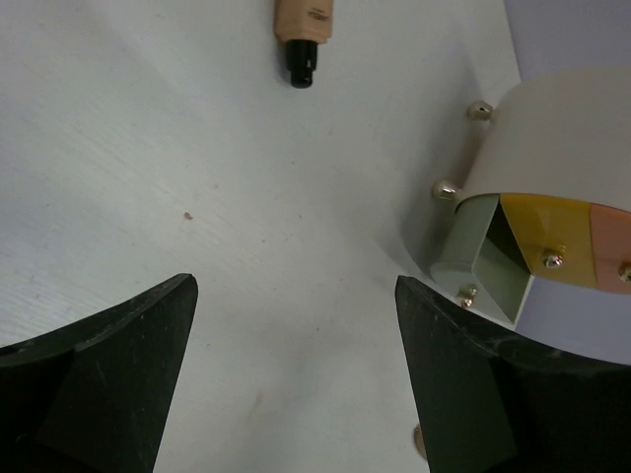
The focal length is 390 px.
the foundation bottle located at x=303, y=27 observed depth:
10.5 in
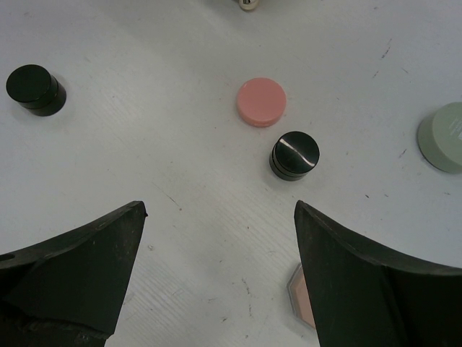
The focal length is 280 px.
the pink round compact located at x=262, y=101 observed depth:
12.3 in
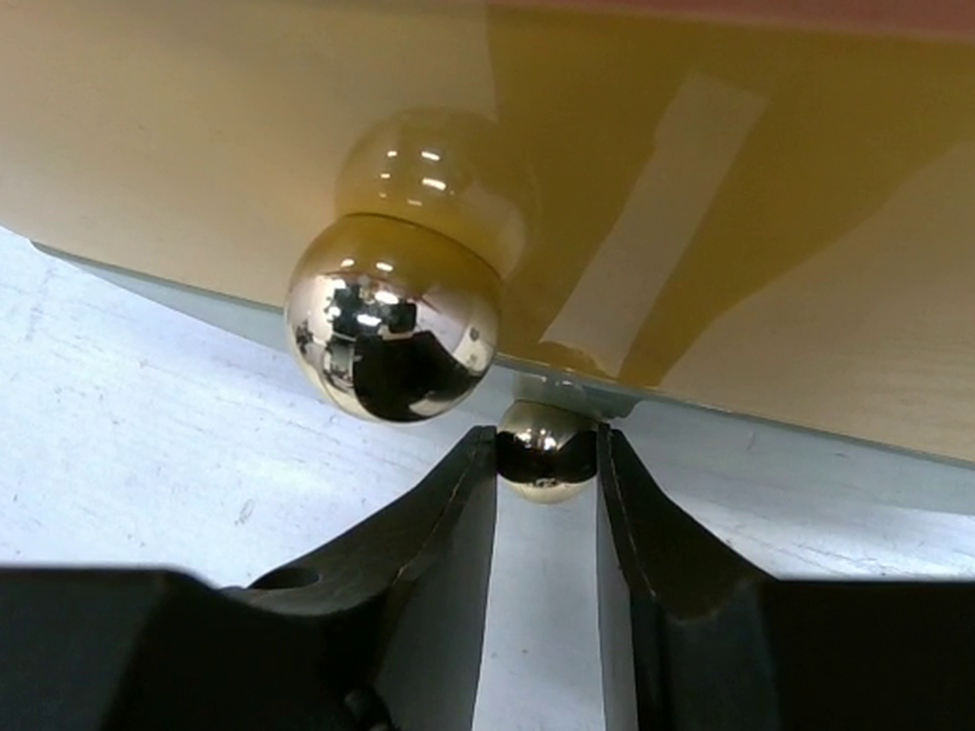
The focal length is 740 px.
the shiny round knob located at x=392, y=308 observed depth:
2.9 in
